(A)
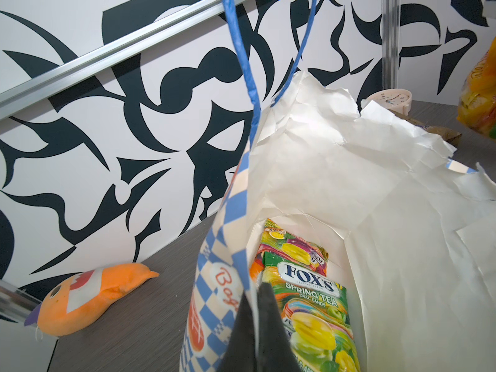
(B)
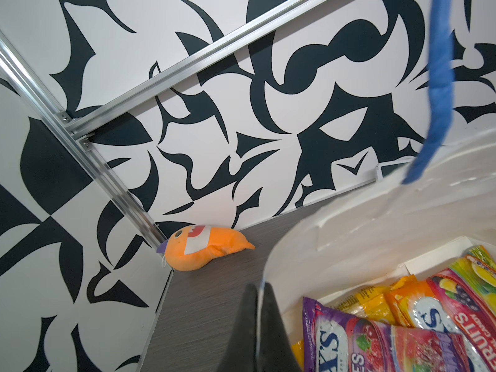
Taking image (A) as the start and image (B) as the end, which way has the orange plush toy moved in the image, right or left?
right
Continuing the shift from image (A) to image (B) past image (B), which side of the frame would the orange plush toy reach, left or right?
right
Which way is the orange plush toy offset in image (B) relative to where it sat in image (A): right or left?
right
